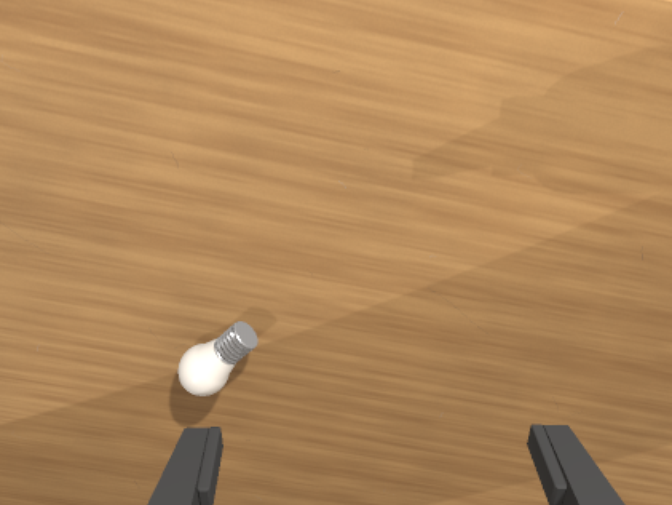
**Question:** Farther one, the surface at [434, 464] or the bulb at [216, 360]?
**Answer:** It would be the surface at [434, 464].

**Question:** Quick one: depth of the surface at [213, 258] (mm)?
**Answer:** I'd say 218 mm.

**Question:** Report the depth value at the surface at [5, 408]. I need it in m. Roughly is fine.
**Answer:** About 0.26 m from the camera.

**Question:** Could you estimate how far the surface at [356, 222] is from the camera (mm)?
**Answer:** Depth: 211 mm.

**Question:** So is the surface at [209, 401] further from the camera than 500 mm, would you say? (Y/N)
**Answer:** N.

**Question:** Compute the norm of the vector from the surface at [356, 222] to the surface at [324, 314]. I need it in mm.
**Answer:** My estimate is 42 mm.

